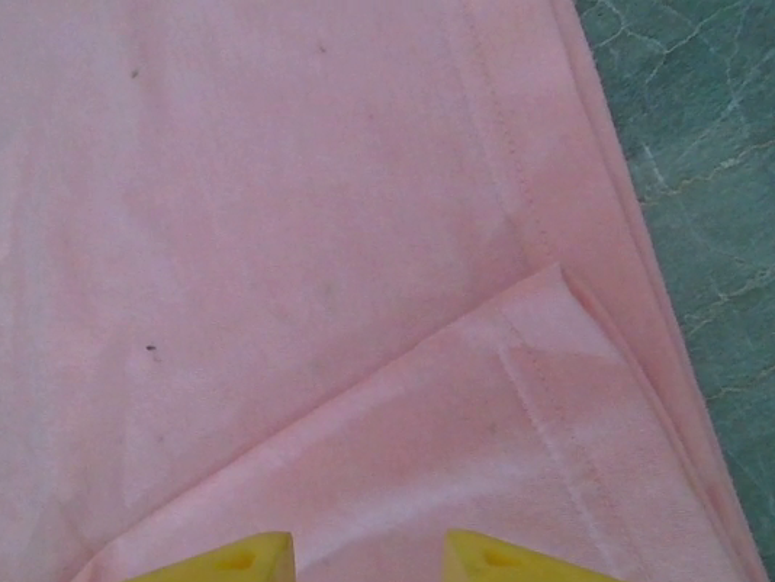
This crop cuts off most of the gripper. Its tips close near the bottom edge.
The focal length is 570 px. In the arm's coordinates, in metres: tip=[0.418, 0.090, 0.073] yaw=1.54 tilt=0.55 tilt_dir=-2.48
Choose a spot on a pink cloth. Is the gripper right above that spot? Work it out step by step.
Pink cloth: at (209, 238)
Going straight down, the gripper lands at: (443, 475)
Offset right in the image ~ -0.067 m
Offset up in the image ~ 0.062 m
Image right, in the arm's axes = (cos(yaw), sin(yaw)) = (cos(1.54), sin(1.54)) = (0.031, 1.000)
Image up, in the arm's axes = (-sin(yaw), cos(yaw)) = (-1.000, 0.031)
Move = offset right * image right + offset up * image up = -0.067 * (0.031, 1.000) + 0.062 * (-1.000, 0.031) = (-0.064, -0.065) m
New position = tip + move = (0.418, 0.090) + (-0.064, -0.065) = (0.354, 0.025) m
Length of the move = sqrt((-0.064)**2 + (-0.065)**2) = 0.091 m
Lined up (within 0.02 m)? 0.091 >= 0.02, so no
